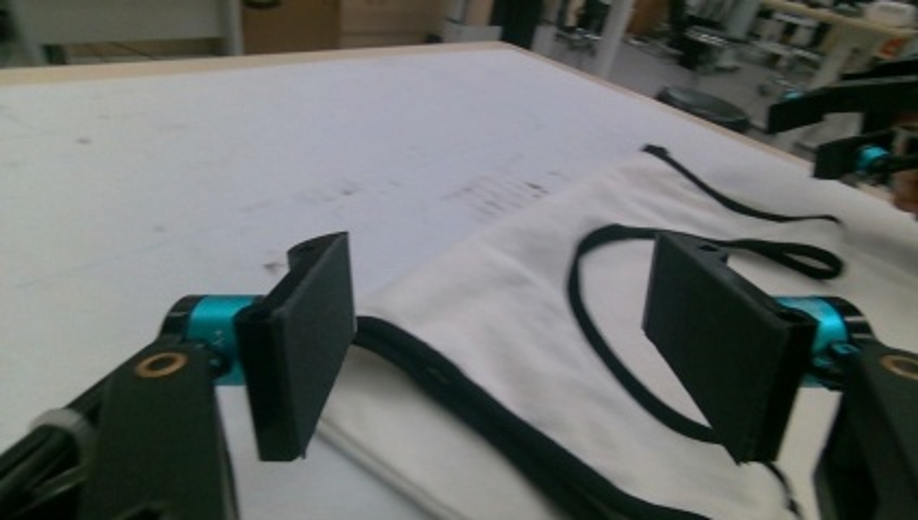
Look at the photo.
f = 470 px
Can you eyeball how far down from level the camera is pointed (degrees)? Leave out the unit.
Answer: 36
